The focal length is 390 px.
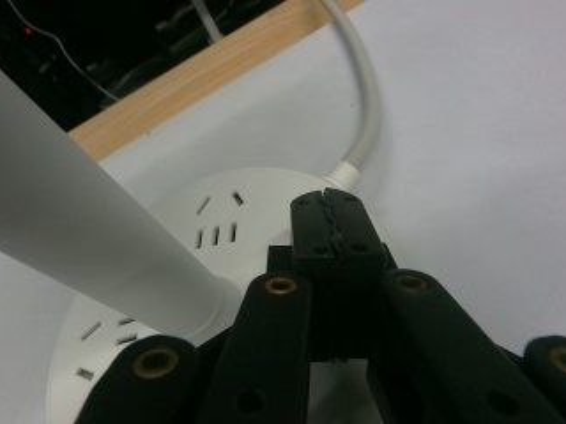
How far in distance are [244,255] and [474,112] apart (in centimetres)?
11.6

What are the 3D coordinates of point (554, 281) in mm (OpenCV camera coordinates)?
(83, 21, 116)

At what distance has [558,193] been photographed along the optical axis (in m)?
0.131

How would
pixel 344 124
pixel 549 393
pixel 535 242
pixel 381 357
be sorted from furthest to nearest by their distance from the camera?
pixel 344 124, pixel 535 242, pixel 381 357, pixel 549 393

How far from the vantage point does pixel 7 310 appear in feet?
0.642

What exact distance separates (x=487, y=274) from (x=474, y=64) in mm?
106

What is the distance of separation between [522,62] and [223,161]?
0.146 m

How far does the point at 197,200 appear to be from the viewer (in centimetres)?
14.4

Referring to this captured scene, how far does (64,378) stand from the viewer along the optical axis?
0.119m

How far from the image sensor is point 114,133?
0.955 ft

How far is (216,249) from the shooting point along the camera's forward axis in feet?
0.419

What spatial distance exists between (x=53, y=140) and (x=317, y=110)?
149 millimetres

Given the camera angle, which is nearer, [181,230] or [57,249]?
[57,249]

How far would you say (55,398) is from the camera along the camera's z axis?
11.7 cm

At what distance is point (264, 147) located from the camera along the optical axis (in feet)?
0.638

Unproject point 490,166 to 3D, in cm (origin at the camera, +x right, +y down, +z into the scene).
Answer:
(7.9, -1.7, 14.5)

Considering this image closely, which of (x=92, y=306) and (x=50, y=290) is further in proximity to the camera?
(x=50, y=290)
